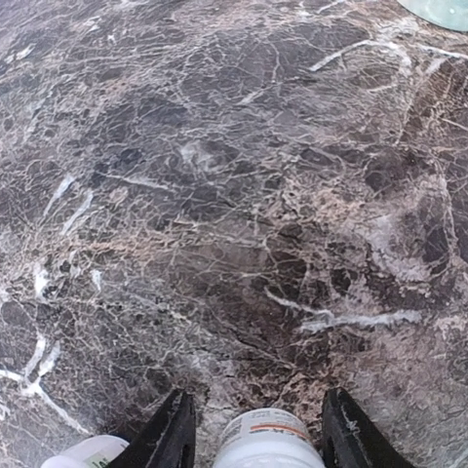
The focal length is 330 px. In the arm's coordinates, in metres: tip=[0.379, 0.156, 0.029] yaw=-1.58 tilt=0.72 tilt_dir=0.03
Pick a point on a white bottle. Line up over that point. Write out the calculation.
White bottle: at (267, 438)
Where the gripper would land: (260, 392)
Error right in the image ≈ 0.003 m
Error up in the image ≈ -0.006 m
Image right, in the arm's axes = (cos(yaw), sin(yaw)) = (cos(-1.58), sin(-1.58)) = (-0.009, -1.000)
Image up, in the arm's axes = (-sin(yaw), cos(yaw)) = (1.000, -0.009)
Move = error right × image right + error up × image up = 0.003 × (-0.009, -1.000) + (-0.006) × (1.000, -0.009) = (-0.006, -0.003) m
Target = tip + move = (0.379, 0.156) + (-0.006, -0.003) = (0.373, 0.153) m
Length of the move = √((-0.006)² + (-0.003)²) = 0.007 m
Lined up before moving (within 0.02 m)? 0.007 < 0.02, so yes
